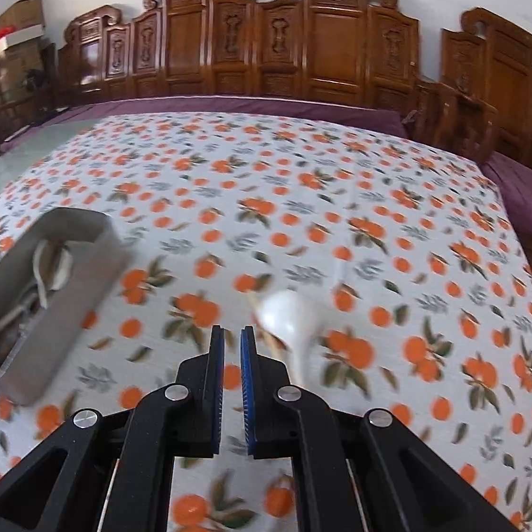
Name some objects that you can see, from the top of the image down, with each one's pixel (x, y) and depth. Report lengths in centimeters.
1. purple seat cushion: [383, 121]; 87.5 cm
2. white spoon: [293, 318]; 22.5 cm

